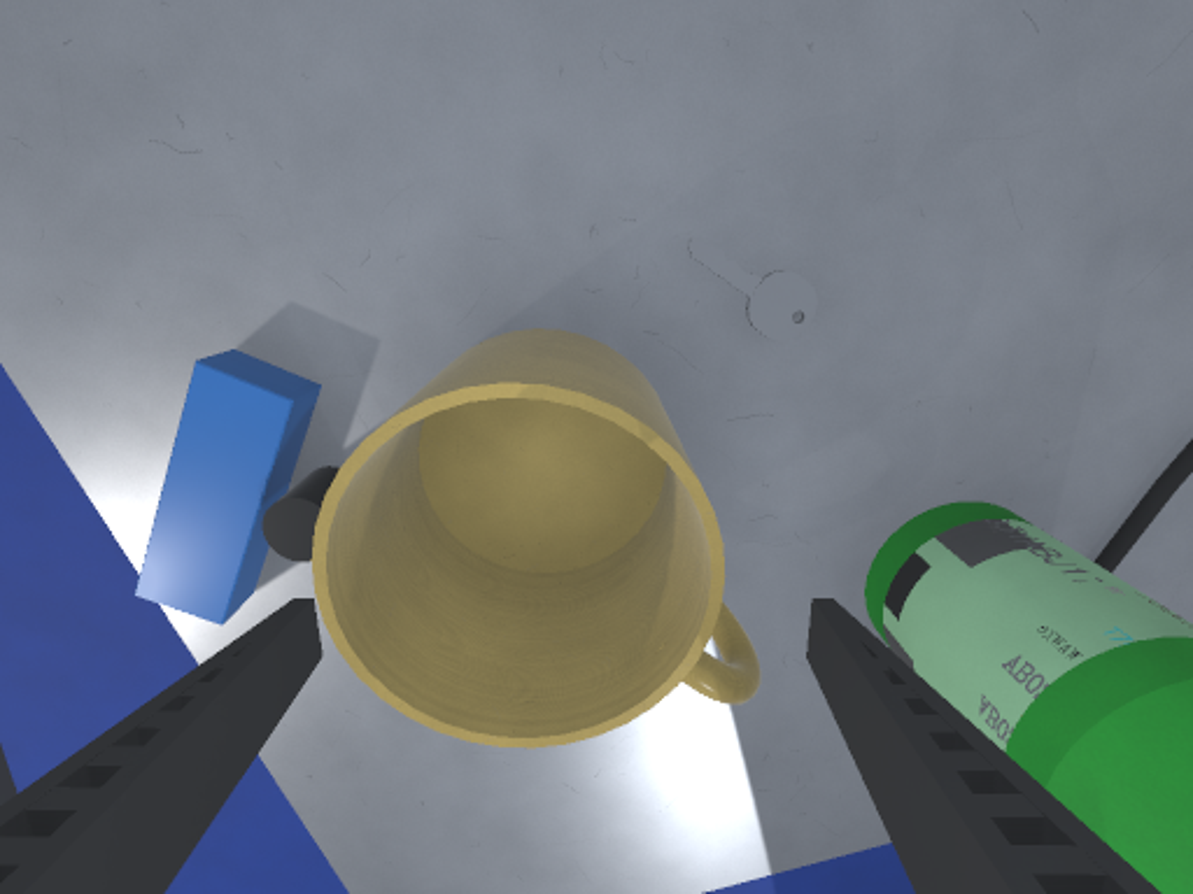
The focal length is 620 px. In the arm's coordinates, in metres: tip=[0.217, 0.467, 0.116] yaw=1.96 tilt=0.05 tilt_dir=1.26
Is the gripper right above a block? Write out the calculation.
Block: pixel (224, 483)
Where the gripper would land: (570, 476)
Gap right in the image ≈ -0.106 m
Gap up in the image ≈ 0.006 m
Image right, in the arm's axes = (cos(yaw), sin(yaw)) = (cos(1.96), sin(1.96)) = (-0.379, 0.925)
Image up, in the arm's axes = (-sin(yaw), cos(yaw)) = (-0.925, -0.379)
Move = gap right × image right + gap up × image up = -0.106 × (-0.379, 0.925) + 0.006 × (-0.925, -0.379) = (0.035, -0.100) m
New position = tip + move = (0.217, 0.467) + (0.035, -0.100) = (0.252, 0.367) m
Length of the move = √(0.035² + (-0.100)²) = 0.106 m
Lined up (within 0.02 m)? 0.106 ≥ 0.02, so no
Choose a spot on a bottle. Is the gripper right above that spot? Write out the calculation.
Bottle: pixel (1052, 671)
Where the gripper would land: (570, 476)
Gap right in the image ≈ 0.118 m
Gap up in the image ≈ -0.023 m
Image right, in the arm's axes = (cos(yaw), sin(yaw)) = (cos(1.96), sin(1.96)) = (-0.379, 0.925)
Image up, in the arm's axes = (-sin(yaw), cos(yaw)) = (-0.925, -0.379)
Move = gap right × image right + gap up × image up = 0.118 × (-0.379, 0.925) + (-0.023) × (-0.925, -0.379) = (-0.023, 0.118) m
New position = tip + move = (0.217, 0.467) + (-0.023, 0.118) = (0.194, 0.585) m
Length of the move = √((-0.023)² + 0.118²) = 0.120 m
Lined up (within 0.02 m)? 0.120 ≥ 0.02, so no
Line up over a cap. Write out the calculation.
Cap: pixel (297, 515)
Where the gripper would land: (570, 476)
Gap right in the image ≈ -0.082 m
Gap up in the image ≈ -0.002 m
Image right, in the arm's axes = (cos(yaw), sin(yaw)) = (cos(1.96), sin(1.96)) = (-0.379, 0.925)
Image up, in the arm's axes = (-sin(yaw), cos(yaw)) = (-0.925, -0.379)
Move = gap right × image right + gap up × image up = -0.082 × (-0.379, 0.925) + (-0.002) × (-0.925, -0.379) = (0.033, -0.075) m
New position = tip + move = (0.217, 0.467) + (0.033, -0.075) = (0.250, 0.392) m
Length of the move = √(0.033² + (-0.075)²) = 0.082 m
Lined up before the move (within 0.02 m)? 0.082 ≥ 0.02, so no
